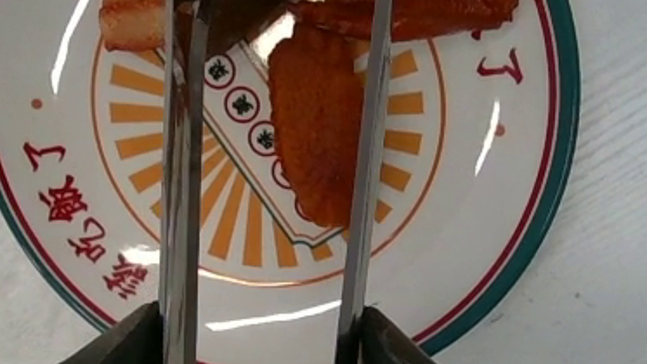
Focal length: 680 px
Question: Width across the reddish-brown food @ [316, 91], please.
Answer: 3 centimeters

Question: Tell me the distance from the viewpoint to the reddish-brown food @ [316, 91].
Answer: 21 centimeters

Question: How far back from the lens is the plate @ [483, 106]?
Answer: 21 centimeters

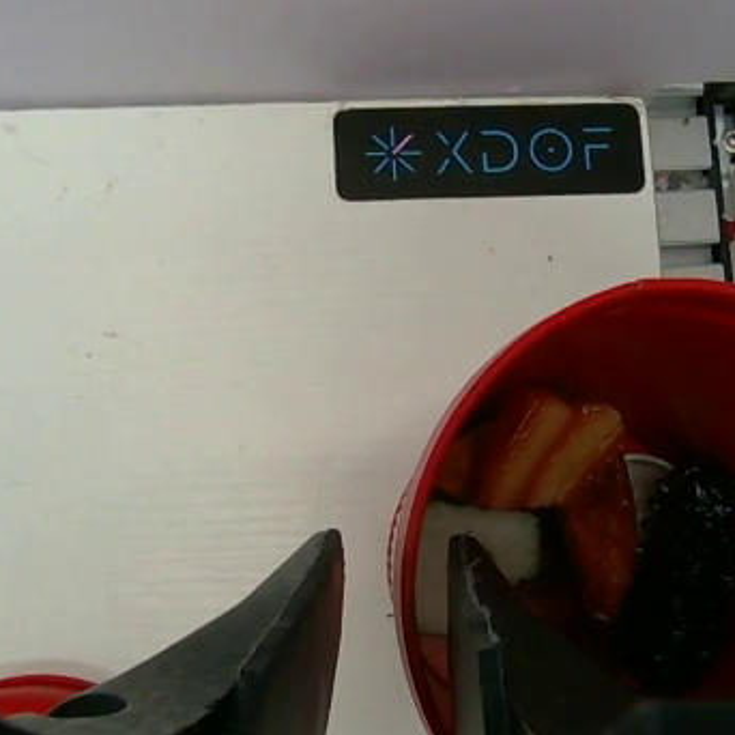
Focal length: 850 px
Question: Width across the dark label @ [458, 149], please.
Answer: 3 centimeters

Question: Tell me the distance from the viewpoint to the red lid @ [29, 693].
Answer: 27 centimeters

Question: How far back from the lens is the dark label @ [458, 149]?
Answer: 30 centimeters

